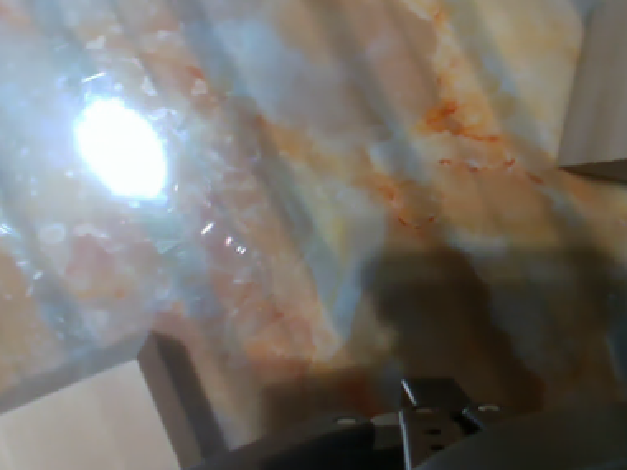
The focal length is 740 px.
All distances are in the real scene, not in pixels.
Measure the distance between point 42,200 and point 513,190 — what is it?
0.173m

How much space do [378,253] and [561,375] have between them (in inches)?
3.33

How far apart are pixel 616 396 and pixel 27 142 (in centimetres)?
23.8

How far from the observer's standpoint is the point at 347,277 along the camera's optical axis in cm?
27.7

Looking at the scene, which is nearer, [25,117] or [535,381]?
[25,117]

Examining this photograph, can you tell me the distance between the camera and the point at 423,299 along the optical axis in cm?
28.0

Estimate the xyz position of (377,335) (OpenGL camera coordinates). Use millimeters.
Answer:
(24, -38, -279)

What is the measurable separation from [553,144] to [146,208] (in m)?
0.154

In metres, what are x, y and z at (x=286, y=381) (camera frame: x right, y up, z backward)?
(-0.010, -0.054, -0.276)

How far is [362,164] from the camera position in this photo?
27.6 centimetres

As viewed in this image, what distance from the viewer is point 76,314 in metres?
0.268

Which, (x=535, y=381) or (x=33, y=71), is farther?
(x=535, y=381)

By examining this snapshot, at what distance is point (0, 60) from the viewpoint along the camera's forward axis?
26.2 centimetres

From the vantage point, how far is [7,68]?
10.33 inches

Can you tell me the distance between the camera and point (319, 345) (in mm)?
277

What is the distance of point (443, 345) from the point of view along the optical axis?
281mm

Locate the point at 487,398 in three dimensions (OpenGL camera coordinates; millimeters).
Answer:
(66, -62, -284)

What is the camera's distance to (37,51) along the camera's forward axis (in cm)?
26.3

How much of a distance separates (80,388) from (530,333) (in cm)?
16.5

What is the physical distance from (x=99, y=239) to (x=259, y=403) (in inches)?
3.28
